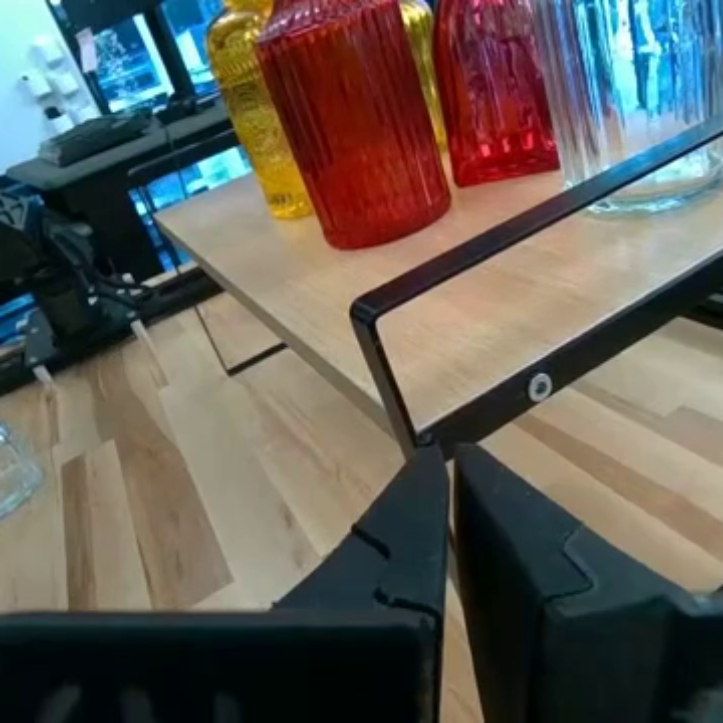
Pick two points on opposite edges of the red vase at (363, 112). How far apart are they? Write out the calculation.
Physical size ≈ 5.9 cm
Edge pixels: (285, 134), (423, 96)
Apparent size = √((423 − 285)² + (134 − 96)²) = 143 px
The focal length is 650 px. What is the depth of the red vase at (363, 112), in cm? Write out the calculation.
Depth = focal length × physical size / apparent size = 650 × 5.9 / 143 = 26.8 cm
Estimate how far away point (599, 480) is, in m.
0.327
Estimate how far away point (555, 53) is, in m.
0.213
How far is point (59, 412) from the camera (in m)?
0.596
